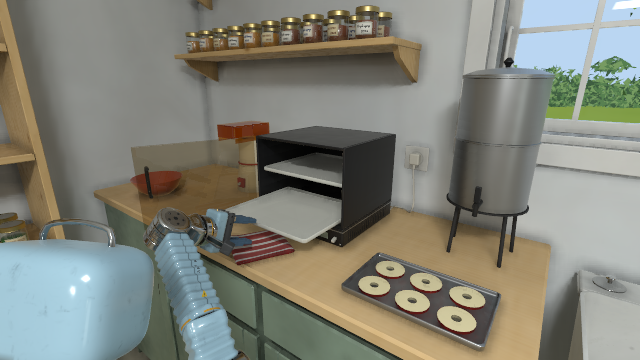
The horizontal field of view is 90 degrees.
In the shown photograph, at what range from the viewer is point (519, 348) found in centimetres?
57.4

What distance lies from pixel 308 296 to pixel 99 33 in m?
1.393

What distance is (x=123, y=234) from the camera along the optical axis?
1.370m

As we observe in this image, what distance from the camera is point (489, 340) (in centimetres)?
59.1

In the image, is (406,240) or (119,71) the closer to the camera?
(406,240)

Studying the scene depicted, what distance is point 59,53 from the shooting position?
124.3 centimetres

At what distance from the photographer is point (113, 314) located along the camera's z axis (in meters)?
0.345

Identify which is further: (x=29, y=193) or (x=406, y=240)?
(x=29, y=193)

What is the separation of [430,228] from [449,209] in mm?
121

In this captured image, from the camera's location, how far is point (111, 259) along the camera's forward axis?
0.357 metres

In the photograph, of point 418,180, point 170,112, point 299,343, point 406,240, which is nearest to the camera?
point 299,343

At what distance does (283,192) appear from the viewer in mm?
1144

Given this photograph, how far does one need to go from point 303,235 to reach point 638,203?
0.855m

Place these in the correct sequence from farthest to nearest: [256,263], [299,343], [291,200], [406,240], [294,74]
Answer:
[294,74]
[291,200]
[406,240]
[256,263]
[299,343]

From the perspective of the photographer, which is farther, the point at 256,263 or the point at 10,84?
the point at 10,84

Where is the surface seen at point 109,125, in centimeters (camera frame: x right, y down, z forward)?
(-93.6, -24.2, 142.5)

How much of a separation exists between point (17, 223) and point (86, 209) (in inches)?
14.29

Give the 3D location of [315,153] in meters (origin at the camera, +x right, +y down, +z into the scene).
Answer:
(-0.018, -0.106, 1.276)

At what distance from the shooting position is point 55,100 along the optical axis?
4.129ft

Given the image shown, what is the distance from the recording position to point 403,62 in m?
0.959

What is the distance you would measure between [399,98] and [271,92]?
628 millimetres

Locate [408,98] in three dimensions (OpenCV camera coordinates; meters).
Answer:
(0.305, -0.281, 1.104)

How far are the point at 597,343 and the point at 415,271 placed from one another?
505 millimetres
